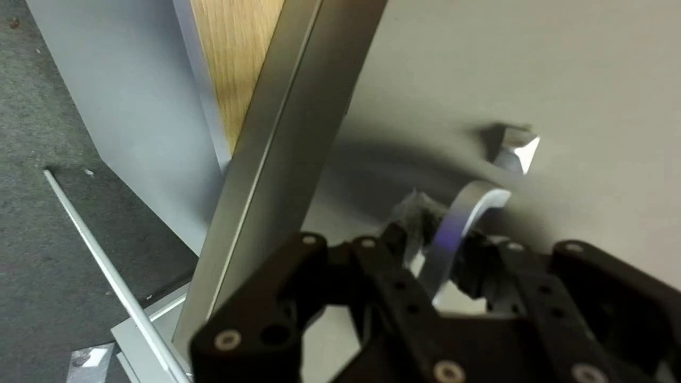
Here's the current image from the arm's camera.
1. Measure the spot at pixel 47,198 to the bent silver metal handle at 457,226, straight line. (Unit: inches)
46.4 inches
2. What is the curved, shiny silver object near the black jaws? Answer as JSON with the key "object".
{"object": "handle"}
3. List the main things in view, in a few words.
Black gripper, metal handle, grey panels, wood surface, thin white rod, carpet
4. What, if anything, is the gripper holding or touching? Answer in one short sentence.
The gripper appears to be grasping a curved metal handle.
